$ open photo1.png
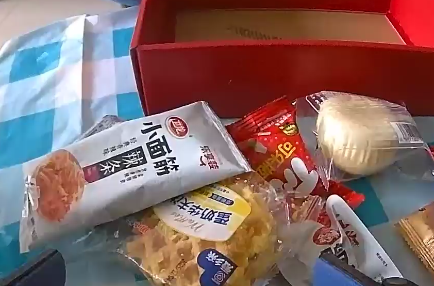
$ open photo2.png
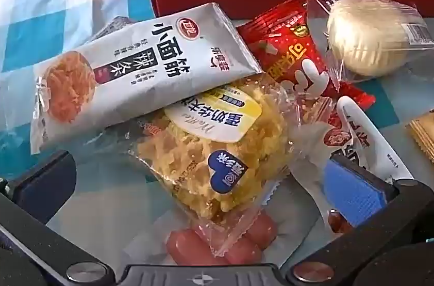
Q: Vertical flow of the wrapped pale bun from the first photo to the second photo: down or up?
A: Up
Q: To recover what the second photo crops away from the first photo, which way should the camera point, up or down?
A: Up
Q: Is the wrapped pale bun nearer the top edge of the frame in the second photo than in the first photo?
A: Yes
